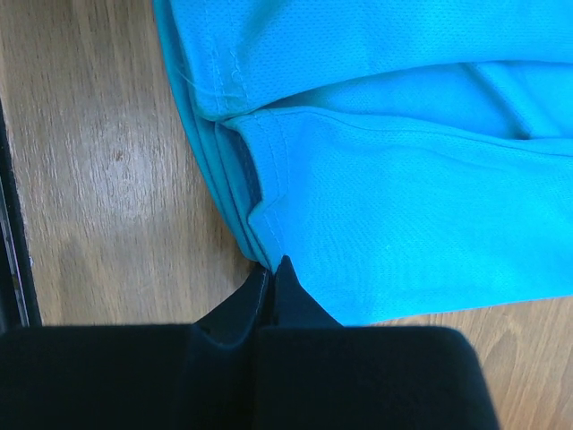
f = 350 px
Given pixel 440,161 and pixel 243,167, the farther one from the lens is pixel 440,161.
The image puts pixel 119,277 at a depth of 6.1 inches.
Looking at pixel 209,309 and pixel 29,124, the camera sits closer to pixel 29,124.
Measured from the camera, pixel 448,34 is 4.8 inches away.
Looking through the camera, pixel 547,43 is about 5.3 inches away.
